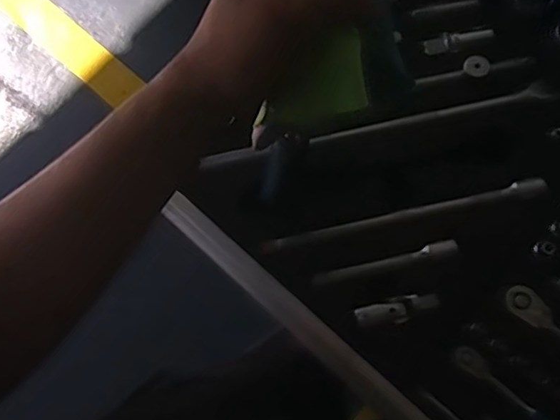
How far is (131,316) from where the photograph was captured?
1.305ft

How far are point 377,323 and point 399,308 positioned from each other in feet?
0.073

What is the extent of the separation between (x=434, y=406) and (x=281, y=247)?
0.589 feet

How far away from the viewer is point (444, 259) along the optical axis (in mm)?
467

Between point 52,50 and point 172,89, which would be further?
point 52,50

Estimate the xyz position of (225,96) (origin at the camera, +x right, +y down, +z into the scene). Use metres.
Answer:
(-0.034, -0.071, 0.360)

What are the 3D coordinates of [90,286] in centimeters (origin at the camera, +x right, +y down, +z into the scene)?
(-12.4, 5.0, 37.5)

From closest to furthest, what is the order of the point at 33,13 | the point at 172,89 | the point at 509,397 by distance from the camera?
the point at 172,89
the point at 509,397
the point at 33,13

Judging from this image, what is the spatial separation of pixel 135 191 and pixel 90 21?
139.7 centimetres

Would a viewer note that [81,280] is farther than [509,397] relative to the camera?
No

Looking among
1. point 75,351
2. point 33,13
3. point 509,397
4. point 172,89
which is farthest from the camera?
point 33,13

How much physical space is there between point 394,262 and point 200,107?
0.706 ft

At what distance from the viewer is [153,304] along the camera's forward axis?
0.405 metres

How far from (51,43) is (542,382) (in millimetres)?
1491

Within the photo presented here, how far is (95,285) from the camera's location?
1.236 ft

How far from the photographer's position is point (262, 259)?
0.481 meters

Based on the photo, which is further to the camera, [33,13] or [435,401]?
[33,13]

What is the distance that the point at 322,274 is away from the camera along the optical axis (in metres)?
0.478

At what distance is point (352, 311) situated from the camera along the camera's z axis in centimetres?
47.3

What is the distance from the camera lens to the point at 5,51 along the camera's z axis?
1.536m

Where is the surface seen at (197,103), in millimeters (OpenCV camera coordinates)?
(-51, -67, 355)

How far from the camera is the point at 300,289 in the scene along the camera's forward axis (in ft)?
1.564
